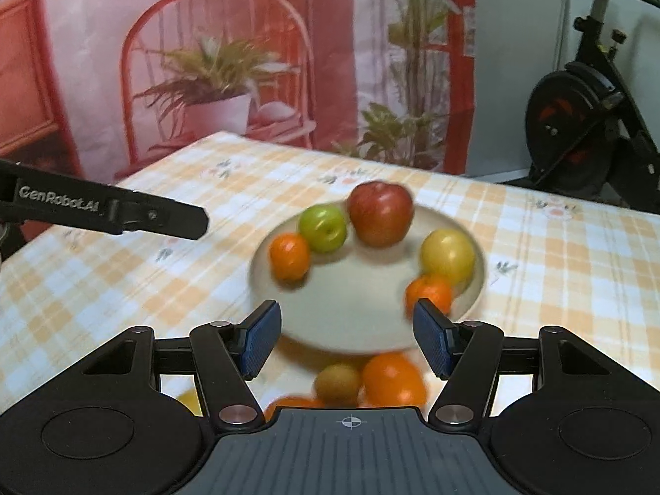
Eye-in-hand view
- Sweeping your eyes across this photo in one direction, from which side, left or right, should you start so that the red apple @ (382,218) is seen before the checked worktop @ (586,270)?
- left
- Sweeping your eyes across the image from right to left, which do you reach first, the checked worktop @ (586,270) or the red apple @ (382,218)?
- the checked worktop
